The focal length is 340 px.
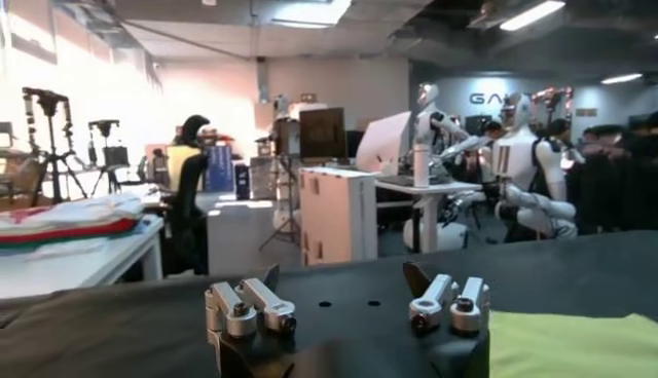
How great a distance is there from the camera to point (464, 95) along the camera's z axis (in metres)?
7.19

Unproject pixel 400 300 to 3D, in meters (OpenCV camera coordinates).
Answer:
(0.097, 0.150, 0.458)

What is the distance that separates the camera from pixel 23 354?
35.4cm

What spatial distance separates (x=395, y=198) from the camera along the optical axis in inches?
159.17

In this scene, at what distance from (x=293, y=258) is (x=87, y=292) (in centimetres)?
270.9

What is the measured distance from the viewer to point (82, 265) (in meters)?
0.63

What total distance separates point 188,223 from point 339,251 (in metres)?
0.89

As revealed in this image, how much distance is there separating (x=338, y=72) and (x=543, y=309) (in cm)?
758.7

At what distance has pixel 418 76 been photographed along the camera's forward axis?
7.40 metres

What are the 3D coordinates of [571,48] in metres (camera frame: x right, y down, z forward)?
(4.398, -2.566, 6.081)

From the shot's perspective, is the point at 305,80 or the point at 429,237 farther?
the point at 305,80

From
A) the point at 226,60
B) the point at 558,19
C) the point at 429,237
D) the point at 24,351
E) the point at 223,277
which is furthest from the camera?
the point at 226,60

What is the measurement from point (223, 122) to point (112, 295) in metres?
7.13

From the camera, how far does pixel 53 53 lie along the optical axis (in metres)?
5.29

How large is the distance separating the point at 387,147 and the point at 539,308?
7.512 feet

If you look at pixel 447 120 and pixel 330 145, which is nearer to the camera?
pixel 330 145

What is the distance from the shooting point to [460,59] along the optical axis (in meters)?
7.11

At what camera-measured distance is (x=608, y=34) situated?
18.793ft

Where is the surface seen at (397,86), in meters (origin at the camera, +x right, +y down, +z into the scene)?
(1.560, -2.367, 7.741)

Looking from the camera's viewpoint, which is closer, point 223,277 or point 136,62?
point 223,277

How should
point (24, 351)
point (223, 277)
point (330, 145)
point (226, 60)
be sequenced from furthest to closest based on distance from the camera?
point (226, 60) → point (330, 145) → point (223, 277) → point (24, 351)

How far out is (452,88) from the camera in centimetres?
724.1

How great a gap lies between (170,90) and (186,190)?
6081mm
